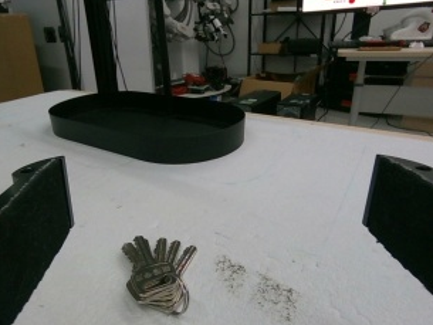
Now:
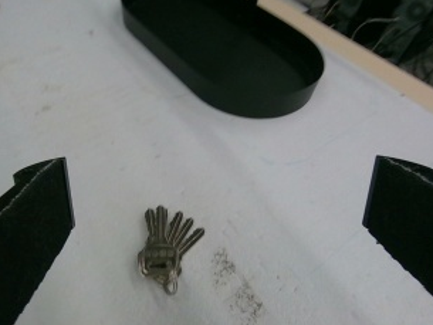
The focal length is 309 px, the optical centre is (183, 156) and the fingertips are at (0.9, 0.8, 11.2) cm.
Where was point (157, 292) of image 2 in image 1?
[164, 321]
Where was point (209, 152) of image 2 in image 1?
[171, 191]
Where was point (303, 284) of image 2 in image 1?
[321, 258]
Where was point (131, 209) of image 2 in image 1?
[104, 253]
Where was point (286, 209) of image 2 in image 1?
[267, 209]
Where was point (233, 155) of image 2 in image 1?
[196, 187]
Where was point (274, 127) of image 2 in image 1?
[224, 162]
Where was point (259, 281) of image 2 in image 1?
[276, 271]
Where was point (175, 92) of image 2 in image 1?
[120, 162]
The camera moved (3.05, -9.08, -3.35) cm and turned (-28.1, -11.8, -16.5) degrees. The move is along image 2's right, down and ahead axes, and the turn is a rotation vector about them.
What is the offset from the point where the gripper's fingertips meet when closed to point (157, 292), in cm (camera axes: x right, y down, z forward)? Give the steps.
Match in image 1: (164, 321)
Lens distortion: small
Without the rotation = (164, 321) rotated by (28.1, 11.8, 16.5) degrees = (206, 156)
Parallax in y = 156 − 292 = -136 px
Pixels from centre = 156 − 156 = 0 px
Depth = (focal length × move down − pixels from centre × move ahead) ÷ parallax = (309 × (-9.08) − 0 × (-3.35)) ÷ (-136) = (-2805.72 − 0) ÷ (-136) = -2805.72 ÷ (-136) = 20.6 cm
Right of the camera = (x − centre x) × depth ÷ focal length = (157 − 183) × 20.6 ÷ 309 = -1.7 cm
Down from the camera = (y − centre y) × depth ÷ focal length = (292 − 156) × 20.6 ÷ 309 = 9.1 cm
Offset = (right, down, depth) − fingertips = (-1.7, 9.1, 20.6) − (0.9, 0.8, 11.2) = (-2.6, 8.3, 9.4) cm
Between the fingers? no
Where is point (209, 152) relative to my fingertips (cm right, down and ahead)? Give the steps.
Match in image 1: (171, 191)
Lens distortion: small
Without the rotation = (171, 191) rotated by (28.1, 11.8, 16.5) degrees = (250, 39)
Parallax in y = 39 − 152 = -113 px
Pixels from centre = 39 − 156 = -117 px
Depth = (focal length × move down − pixels from centre × move ahead) ÷ parallax = (309 × (-9.08) − (-117) × (-3.35)) ÷ (-113) = (-2805.72 − 391.95) ÷ (-113) = -3197.67 ÷ (-113) = 28.3 cm
Right of the camera = (x − centre x) × depth ÷ focal length = (209 − 183) × 28.3 ÷ 309 = 2.4 cm
Down from the camera = (y − centre y) × depth ÷ focal length = (152 − 156) × 28.3 ÷ 309 = -0.4 cm
Offset = (right, down, depth) − fingertips = (2.4, -0.4, 28.3) − (0.9, 0.8, 11.2) = (1.5, -1.2, 17.1) cm
Between the fingers? no
